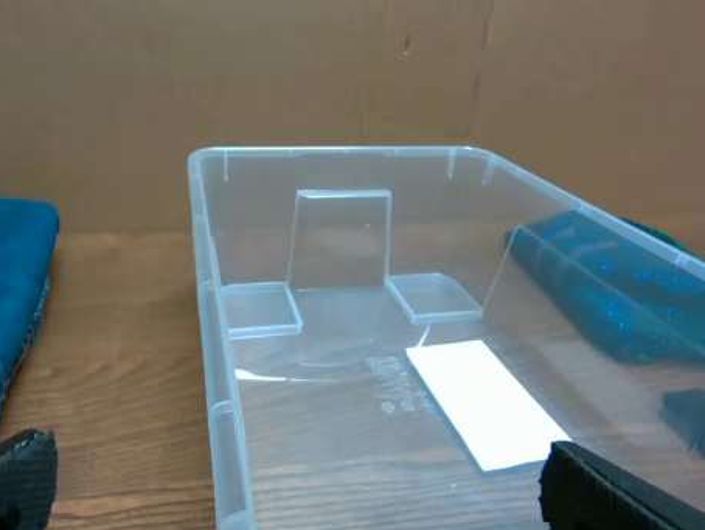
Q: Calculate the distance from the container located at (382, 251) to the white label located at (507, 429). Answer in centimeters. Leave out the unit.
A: 20.5
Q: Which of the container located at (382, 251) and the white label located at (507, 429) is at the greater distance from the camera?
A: container
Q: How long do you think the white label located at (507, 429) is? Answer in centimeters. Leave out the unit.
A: 11.8
